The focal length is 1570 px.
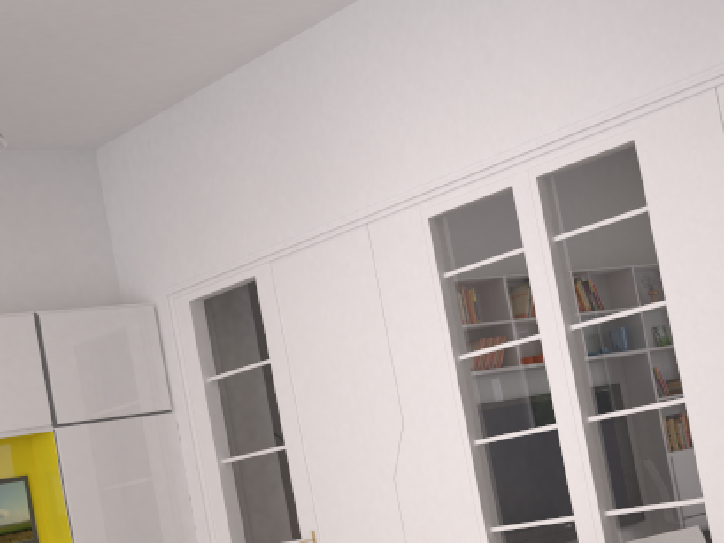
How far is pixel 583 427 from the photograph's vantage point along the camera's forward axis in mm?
6650

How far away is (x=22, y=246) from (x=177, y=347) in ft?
3.59

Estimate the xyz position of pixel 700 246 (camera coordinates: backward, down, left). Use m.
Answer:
(-6.08, -0.10, -1.32)

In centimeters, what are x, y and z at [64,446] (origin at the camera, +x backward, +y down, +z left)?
(-888, 97, 163)

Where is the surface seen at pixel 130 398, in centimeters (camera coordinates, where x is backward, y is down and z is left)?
(-917, 73, 131)

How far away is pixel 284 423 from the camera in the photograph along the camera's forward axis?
842cm

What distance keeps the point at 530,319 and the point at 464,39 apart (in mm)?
1293

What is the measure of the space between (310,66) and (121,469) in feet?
8.57

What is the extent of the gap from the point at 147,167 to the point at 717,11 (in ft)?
14.2

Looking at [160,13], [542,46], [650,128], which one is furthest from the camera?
[160,13]

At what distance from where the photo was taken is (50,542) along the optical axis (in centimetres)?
900

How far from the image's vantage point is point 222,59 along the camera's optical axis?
834cm

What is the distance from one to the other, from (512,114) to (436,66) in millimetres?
559

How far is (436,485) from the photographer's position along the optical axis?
7.46 metres

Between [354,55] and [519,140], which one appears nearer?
[519,140]

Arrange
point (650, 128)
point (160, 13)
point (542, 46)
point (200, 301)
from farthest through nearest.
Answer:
1. point (200, 301)
2. point (160, 13)
3. point (542, 46)
4. point (650, 128)

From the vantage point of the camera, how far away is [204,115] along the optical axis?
29.1ft

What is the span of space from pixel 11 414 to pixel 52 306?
3.00ft

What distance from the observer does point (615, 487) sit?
21.6 ft

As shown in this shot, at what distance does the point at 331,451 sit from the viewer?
26.6ft

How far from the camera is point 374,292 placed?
305 inches

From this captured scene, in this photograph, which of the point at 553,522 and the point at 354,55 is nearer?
the point at 553,522

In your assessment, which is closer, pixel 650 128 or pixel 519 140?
pixel 650 128
